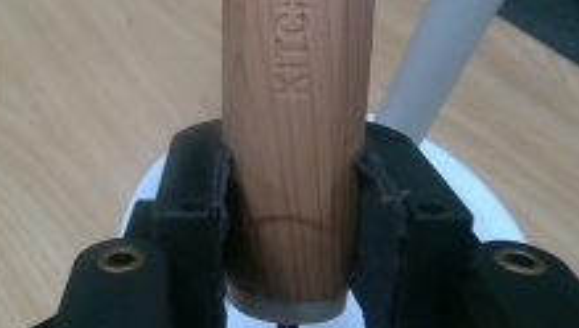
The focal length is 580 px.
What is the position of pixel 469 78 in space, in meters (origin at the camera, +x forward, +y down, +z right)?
(0.407, -0.059, 0.122)

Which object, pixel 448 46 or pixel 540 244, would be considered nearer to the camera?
pixel 448 46

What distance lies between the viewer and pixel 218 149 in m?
0.092

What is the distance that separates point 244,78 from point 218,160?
0.044 ft

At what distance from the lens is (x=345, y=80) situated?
0.296 ft

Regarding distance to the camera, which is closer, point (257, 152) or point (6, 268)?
point (257, 152)

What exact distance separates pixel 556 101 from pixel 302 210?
1.191ft

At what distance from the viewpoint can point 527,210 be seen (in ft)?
1.121

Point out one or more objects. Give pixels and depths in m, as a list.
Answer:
- wooden handle (300,27): 0.086 m

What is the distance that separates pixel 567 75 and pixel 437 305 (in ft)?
1.296

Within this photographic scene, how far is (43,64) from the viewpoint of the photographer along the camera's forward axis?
0.353 m

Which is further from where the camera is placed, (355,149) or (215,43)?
(215,43)

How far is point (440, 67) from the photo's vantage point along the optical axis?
0.174 meters

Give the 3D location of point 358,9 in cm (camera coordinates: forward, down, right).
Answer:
(8.9, -2.4, 1.0)

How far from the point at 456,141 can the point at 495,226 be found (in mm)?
68

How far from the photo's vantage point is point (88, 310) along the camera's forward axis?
0.060 m

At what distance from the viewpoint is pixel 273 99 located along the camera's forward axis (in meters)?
0.088

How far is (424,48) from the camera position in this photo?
17.2cm
